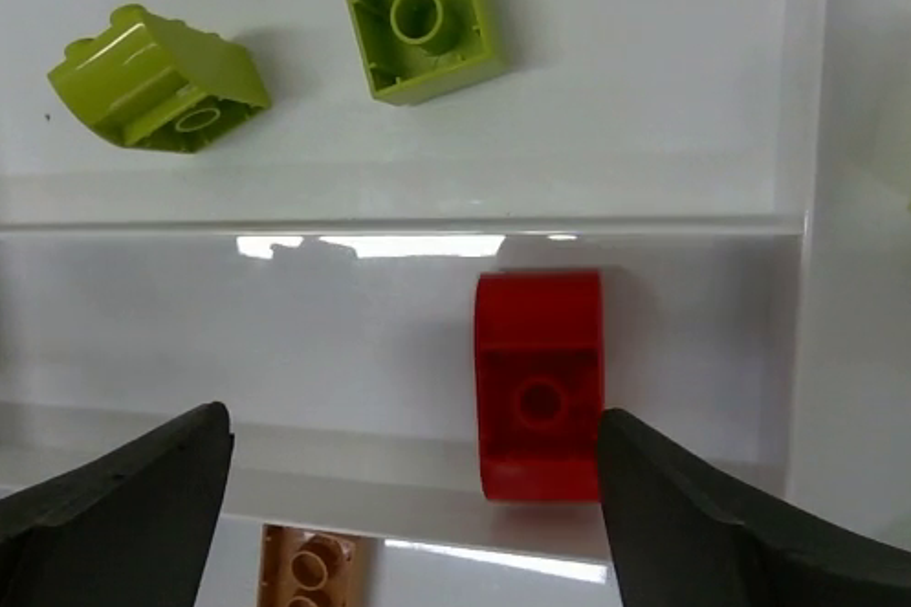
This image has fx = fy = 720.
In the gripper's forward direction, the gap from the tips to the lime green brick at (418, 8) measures 9.1 centimetres.
